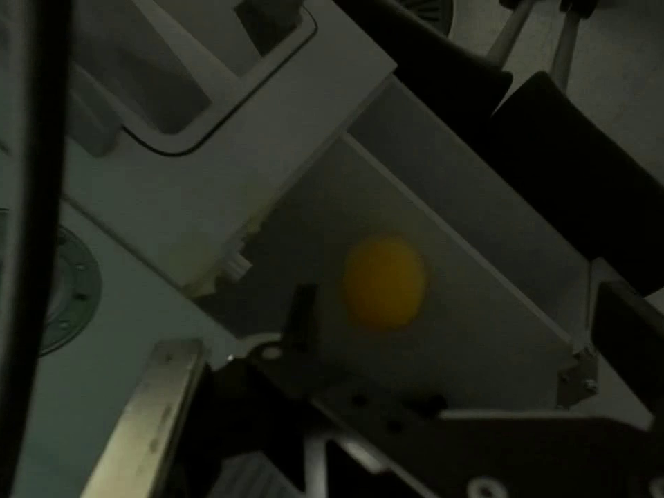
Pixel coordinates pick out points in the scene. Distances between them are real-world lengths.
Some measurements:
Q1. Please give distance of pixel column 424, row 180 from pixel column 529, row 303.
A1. 13.1 cm

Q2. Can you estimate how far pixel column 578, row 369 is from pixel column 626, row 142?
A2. 67.6 cm

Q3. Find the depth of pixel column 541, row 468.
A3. 7.6 cm

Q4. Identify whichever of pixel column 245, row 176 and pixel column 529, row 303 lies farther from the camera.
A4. pixel column 529, row 303

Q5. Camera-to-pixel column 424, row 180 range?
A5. 41.5 cm

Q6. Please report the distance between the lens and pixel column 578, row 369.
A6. 32.8 cm

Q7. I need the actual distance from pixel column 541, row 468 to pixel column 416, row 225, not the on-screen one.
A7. 28.2 cm

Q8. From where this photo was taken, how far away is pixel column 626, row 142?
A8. 84.5 cm

